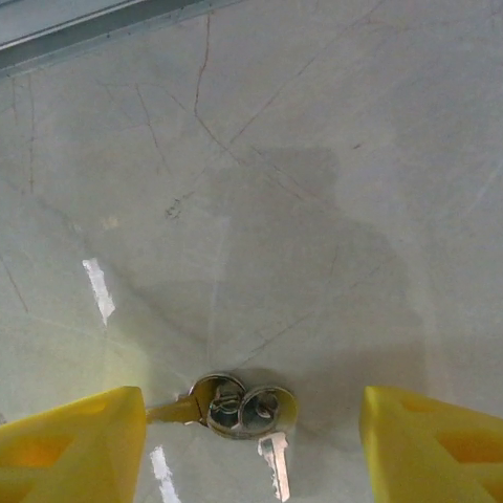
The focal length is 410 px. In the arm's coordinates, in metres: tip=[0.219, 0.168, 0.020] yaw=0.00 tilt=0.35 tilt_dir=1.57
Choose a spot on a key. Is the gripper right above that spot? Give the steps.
Key: at (232, 409)
Going straight down, the gripper lands at: (252, 400)
Error right in the picture ≈ -0.005 m
Error up in the picture ≈ -0.002 m
Picture right, in the arm's axes = (cos(yaw), sin(yaw)) = (cos(0.00), sin(0.00)) = (1.000, 0.000)
Picture up, in the arm's axes = (-sin(yaw), cos(yaw)) = (0.000, 1.000)
Move = error right * picture right + error up * picture up = -0.005 * (1.000, 0.000) + (-0.002) * (0.000, 1.000) = (-0.005, -0.002) m
Target = tip + move = (0.219, 0.168) + (-0.005, -0.002) = (0.214, 0.166) m
Distance to move = sqrt((-0.005)^2 + (-0.002)^2) = 0.005 m
Lined up (within 0.02 m)? 0.005 < 0.02, so yes
